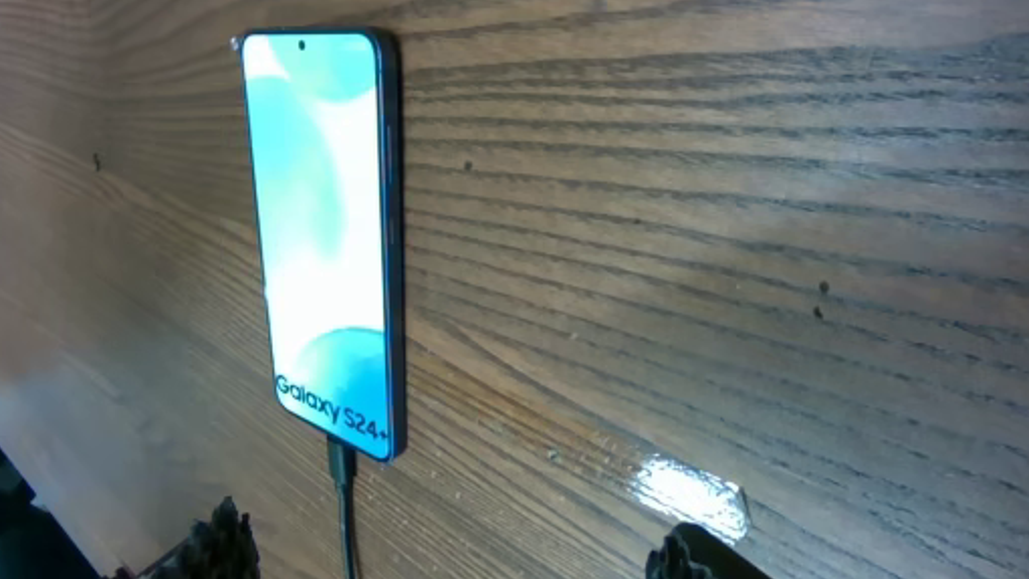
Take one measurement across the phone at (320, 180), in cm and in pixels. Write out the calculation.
Physical span ≈ 15.5 cm
Endpoints: (316, 30), (328, 433)
Span in the image = √((328 - 316)² + (433 - 30)²) = 403 px
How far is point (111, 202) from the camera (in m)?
0.38
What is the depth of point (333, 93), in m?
0.22
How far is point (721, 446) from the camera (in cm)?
17.0
